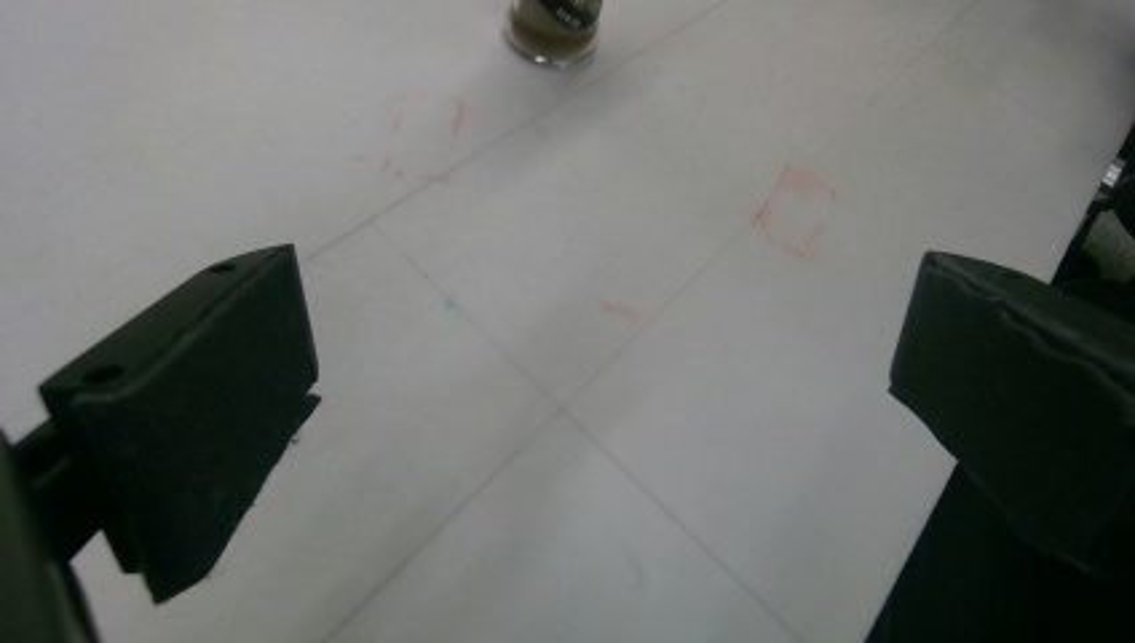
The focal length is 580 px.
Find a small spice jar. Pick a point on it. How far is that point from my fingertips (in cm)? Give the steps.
Where the fingertips would meet: at (593, 296), depth ≈ 10.8 cm
Small spice jar: at (560, 41), depth ≈ 24.0 cm
Ahead = object depth - fingertip depth = 24.0 - 10.8 = 13.2 cm
Right of the fingertips ≈ -0.8 cm
Down from the fingertips ≈ -11.2 cm
Straight-line distance = √(ahead² + right² + down²) = √(13.2² + (-0.8)² + (-11.2)²) = 17.3 cm
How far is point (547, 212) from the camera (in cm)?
21.4
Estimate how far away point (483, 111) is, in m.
0.232
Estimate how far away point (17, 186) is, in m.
0.180
